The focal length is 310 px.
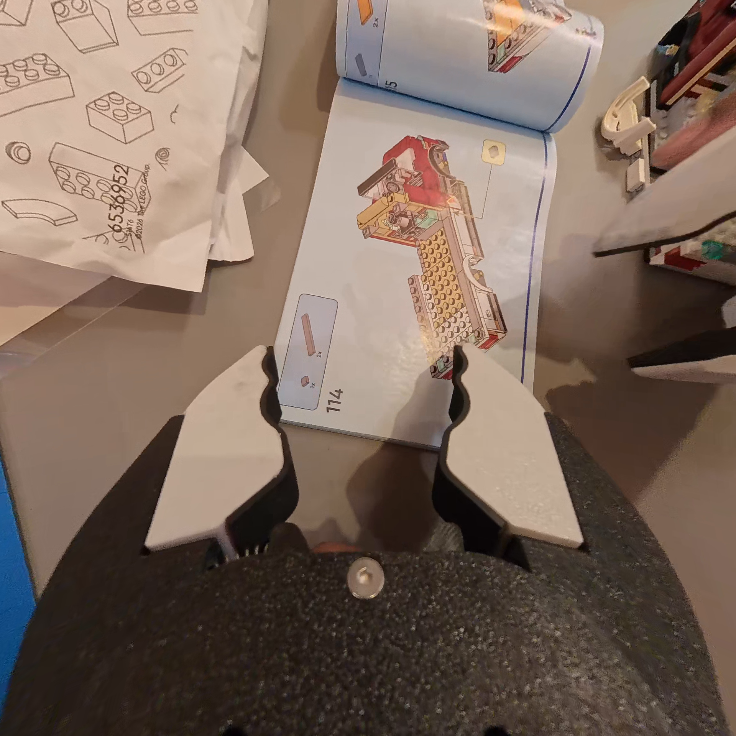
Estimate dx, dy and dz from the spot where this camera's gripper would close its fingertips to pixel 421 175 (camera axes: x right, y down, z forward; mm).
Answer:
(30, -94, 23)

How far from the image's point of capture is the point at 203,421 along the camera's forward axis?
85 mm

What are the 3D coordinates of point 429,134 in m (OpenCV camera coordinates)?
(0.034, -0.128, 0.169)

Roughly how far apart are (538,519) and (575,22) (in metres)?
0.218

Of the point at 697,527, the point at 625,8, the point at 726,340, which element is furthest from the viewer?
the point at 625,8

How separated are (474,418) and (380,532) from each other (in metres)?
0.081

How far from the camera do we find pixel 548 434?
8.1 centimetres

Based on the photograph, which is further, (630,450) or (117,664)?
(630,450)

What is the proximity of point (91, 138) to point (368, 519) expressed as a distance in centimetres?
18.3

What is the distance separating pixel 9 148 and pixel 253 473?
0.143 metres

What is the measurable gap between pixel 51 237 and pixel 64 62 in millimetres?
61

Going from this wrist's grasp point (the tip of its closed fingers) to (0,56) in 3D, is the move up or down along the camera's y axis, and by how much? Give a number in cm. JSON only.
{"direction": "up", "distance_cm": 9.5}

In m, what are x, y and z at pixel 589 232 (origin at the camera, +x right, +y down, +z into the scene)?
(0.129, -0.079, 0.179)

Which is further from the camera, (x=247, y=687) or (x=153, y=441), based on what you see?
(x=153, y=441)

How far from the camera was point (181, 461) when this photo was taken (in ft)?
0.241

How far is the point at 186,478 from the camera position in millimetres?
70

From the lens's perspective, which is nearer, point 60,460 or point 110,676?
point 110,676

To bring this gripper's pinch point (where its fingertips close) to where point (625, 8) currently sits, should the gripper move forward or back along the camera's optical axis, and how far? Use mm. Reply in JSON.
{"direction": "forward", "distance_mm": 74}

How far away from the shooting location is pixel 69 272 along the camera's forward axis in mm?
141

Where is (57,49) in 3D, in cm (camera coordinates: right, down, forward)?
(-10.9, -11.2, 10.9)

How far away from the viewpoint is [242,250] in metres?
0.152

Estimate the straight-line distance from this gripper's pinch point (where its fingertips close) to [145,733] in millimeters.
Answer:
123

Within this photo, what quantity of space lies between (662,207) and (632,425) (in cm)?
11.4

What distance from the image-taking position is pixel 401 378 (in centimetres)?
14.9

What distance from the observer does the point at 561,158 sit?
188mm

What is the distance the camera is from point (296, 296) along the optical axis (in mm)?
150

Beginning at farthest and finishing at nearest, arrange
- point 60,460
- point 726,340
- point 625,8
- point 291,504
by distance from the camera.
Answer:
1. point 625,8
2. point 60,460
3. point 726,340
4. point 291,504
